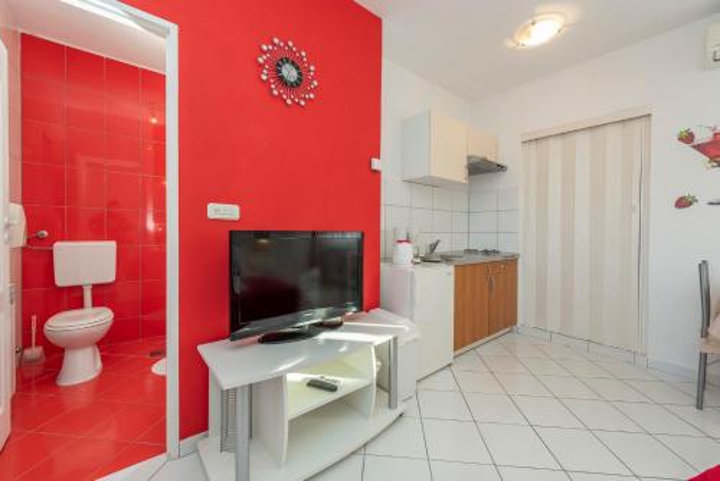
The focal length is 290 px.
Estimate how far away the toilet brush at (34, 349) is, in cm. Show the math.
Edges: (33, 314), (33, 362)
True size across the view ≈ 36.0 cm
Apparent size = 362 - 314 = 48 px
Distance = focal length × true size / apparent size = 290 × 36.0 / 48 = 217.5 cm
